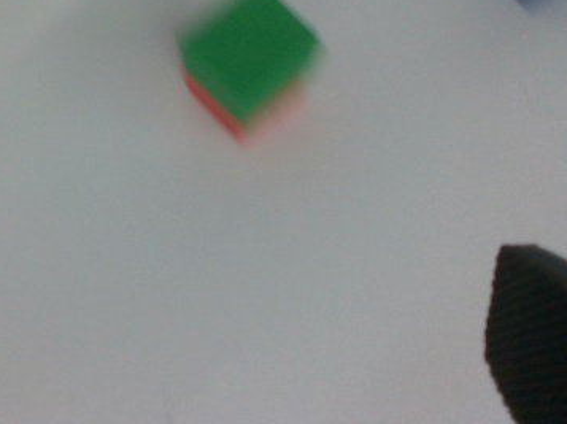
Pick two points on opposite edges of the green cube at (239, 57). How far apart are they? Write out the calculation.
True span ≈ 6.0 cm
Edges: (205, 90), (291, 9)
Apparent span = √((291 - 205)² + (90 - 9)²) = 118 px
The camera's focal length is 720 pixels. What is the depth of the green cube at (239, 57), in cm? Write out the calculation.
Distance = focal length · true span / apparent span = 720 · 6.0 / 118 = 36.6 cm
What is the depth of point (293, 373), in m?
0.40
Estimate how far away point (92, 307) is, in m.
0.41
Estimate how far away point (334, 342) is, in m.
0.40
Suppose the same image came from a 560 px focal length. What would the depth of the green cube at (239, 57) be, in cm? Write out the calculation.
Distance = focal length · true span / apparent span = 560 · 6.0 / 118 = 28.5 cm
